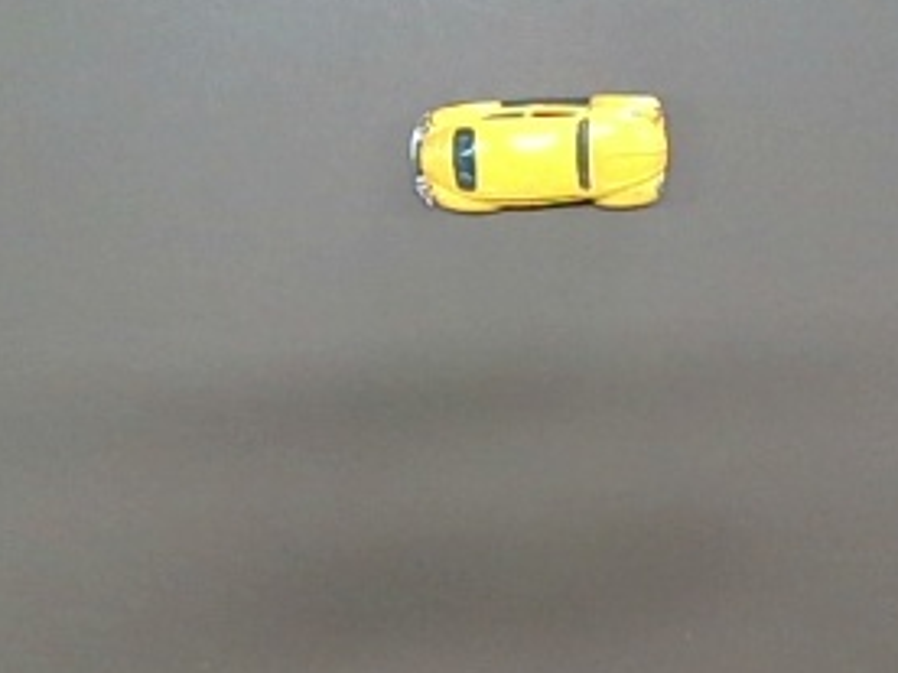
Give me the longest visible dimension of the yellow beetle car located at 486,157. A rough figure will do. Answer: Around 11 centimetres, longest side.
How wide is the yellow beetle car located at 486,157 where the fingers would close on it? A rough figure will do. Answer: 4 centimetres or so.
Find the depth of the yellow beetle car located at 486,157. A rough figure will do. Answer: About 52 centimetres from the camera.
